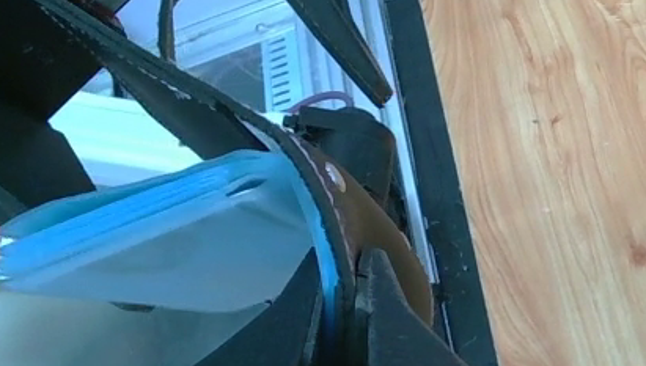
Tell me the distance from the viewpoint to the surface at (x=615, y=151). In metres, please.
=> Depth: 0.505 metres.
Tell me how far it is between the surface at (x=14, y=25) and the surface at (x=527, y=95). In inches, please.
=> It comes to 17.7 inches.
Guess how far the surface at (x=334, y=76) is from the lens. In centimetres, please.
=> Around 64.8 centimetres.
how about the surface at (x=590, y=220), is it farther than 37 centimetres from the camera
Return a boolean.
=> true
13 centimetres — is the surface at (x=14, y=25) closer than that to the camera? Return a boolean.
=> false
